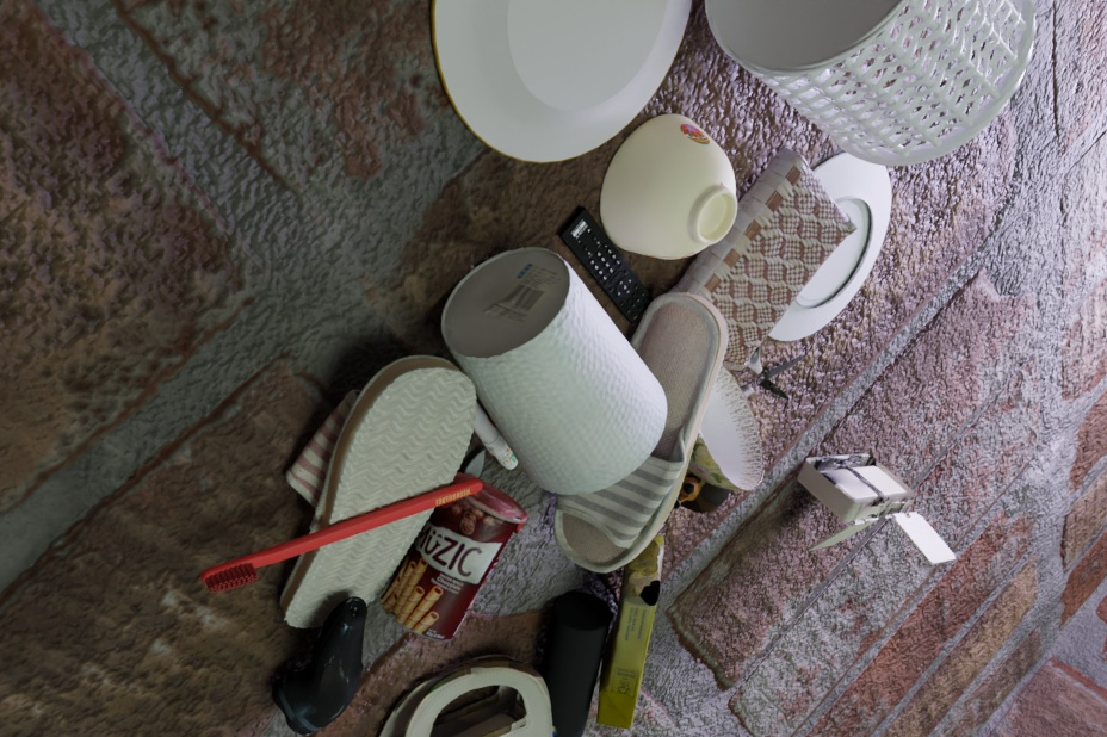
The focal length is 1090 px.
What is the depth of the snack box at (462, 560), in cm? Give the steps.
Edge pixels: (497, 487), (408, 629)
True size ≈ 13.6 cm
Size in the image = sqrt((497 - 408)^2 + (629 - 487)^2) = 168 px
Depth = focal length * true size / size in the image = 1090 * 13.6 / 168 = 88.2 cm
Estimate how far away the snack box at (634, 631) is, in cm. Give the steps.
Edge pixels: (656, 535), (615, 728)
True size ≈ 20.7 cm
Size in the image = sqrt((656 - 615)^2 + (728 - 535)^2) = 197 px
Depth = focal length * true size / size in the image = 1090 * 20.7 / 197 = 114.5 cm
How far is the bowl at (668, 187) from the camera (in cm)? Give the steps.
Edge pixels: (668, 114), (668, 260)
True size ≈ 11.8 cm
Size in the image = 260 - 114 = 146 px
Depth = focal length * true size / size in the image = 1090 * 11.8 / 146 = 88.1 cm
